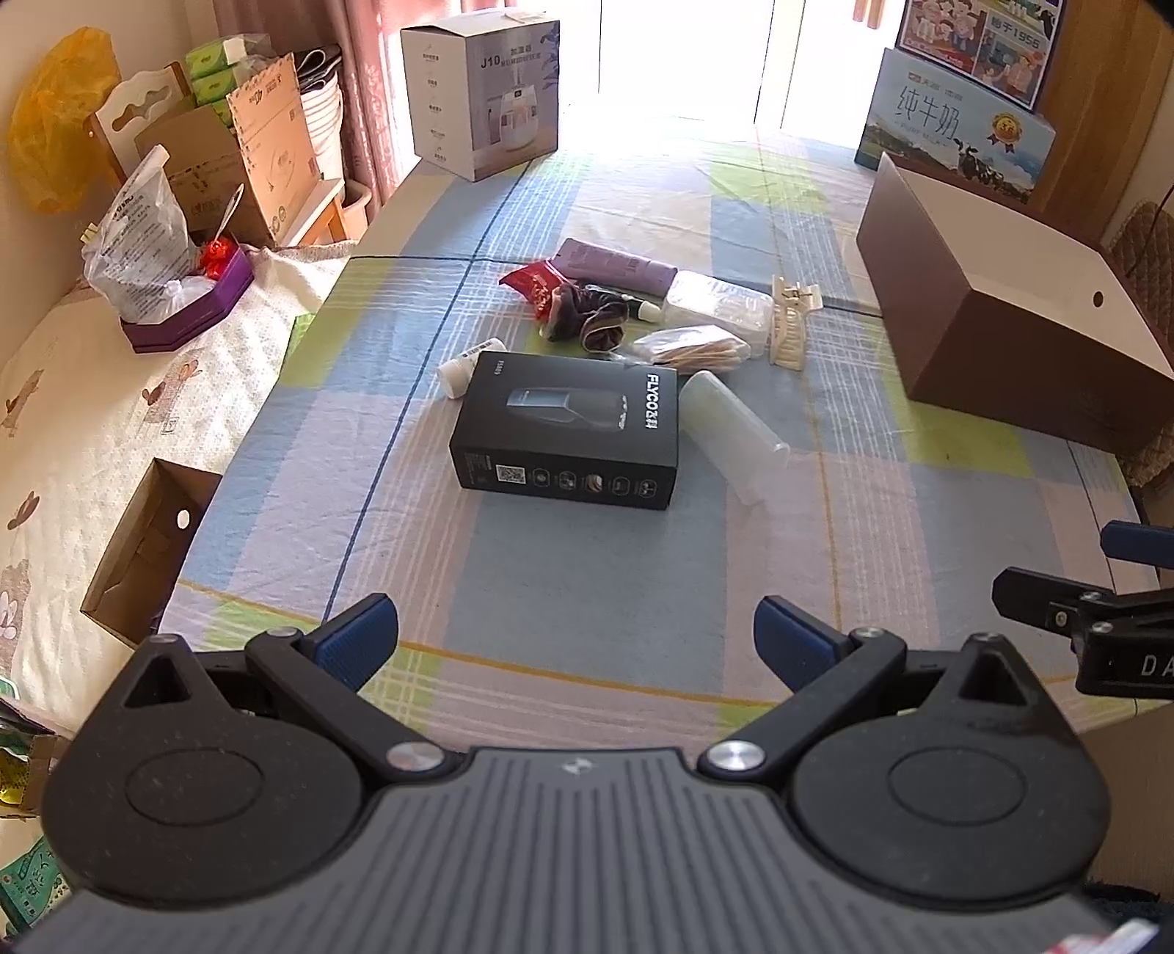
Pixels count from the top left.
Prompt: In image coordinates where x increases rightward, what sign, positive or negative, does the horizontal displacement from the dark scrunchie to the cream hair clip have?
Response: positive

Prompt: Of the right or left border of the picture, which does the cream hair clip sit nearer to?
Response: right

